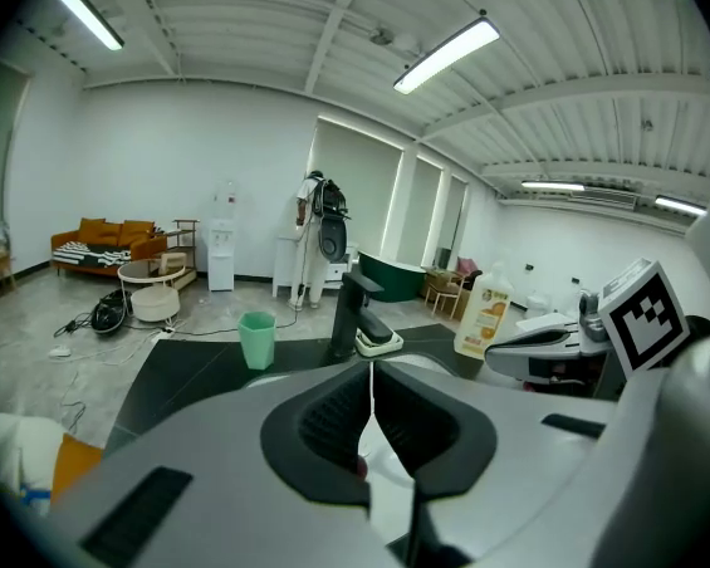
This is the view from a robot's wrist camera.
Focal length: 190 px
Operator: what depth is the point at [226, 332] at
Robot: roughly 5.4 feet
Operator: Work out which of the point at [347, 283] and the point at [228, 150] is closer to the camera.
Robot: the point at [347, 283]
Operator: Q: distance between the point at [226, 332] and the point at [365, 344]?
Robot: roughly 5.8 feet
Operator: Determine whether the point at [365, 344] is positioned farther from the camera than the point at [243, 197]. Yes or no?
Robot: no
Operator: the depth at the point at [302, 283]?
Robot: roughly 7.2 feet
